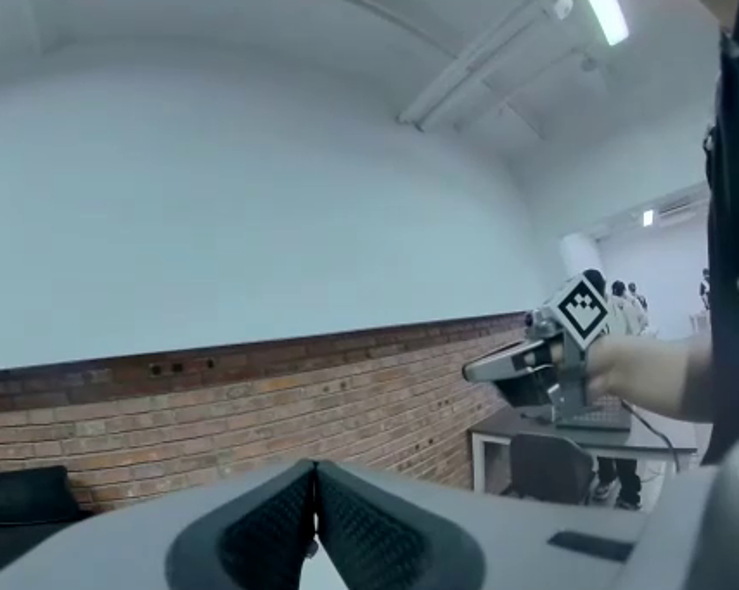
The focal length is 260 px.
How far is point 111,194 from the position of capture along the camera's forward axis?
59.9 centimetres

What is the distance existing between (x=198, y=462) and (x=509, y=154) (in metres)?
3.846

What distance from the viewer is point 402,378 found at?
4.280ft

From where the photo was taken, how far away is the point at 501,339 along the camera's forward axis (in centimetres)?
200.5

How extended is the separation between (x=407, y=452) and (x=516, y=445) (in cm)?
60.6

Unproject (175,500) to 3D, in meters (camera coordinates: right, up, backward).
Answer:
(-0.058, -0.065, -0.051)

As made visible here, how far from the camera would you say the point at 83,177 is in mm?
544

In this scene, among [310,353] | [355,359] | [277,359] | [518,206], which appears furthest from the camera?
[518,206]

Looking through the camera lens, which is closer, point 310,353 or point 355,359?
point 310,353

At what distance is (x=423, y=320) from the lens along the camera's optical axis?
1.284 m

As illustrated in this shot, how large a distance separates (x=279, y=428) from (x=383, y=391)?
53.5 centimetres

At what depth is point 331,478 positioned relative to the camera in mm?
84

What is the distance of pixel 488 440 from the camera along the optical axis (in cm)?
142.8

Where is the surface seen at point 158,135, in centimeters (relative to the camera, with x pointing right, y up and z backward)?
(-75.8, 66.2, -74.0)

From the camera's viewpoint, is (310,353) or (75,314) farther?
(310,353)

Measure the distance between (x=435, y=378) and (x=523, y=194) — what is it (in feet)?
8.326

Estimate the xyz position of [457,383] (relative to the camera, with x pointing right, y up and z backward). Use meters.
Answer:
(0.559, -0.526, -1.566)

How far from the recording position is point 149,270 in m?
0.631

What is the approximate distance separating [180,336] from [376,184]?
1150mm

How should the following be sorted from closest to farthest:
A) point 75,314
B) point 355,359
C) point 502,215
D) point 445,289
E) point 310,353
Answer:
point 75,314, point 310,353, point 355,359, point 445,289, point 502,215

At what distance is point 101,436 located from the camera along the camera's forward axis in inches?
19.08

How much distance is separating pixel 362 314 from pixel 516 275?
64.19 inches
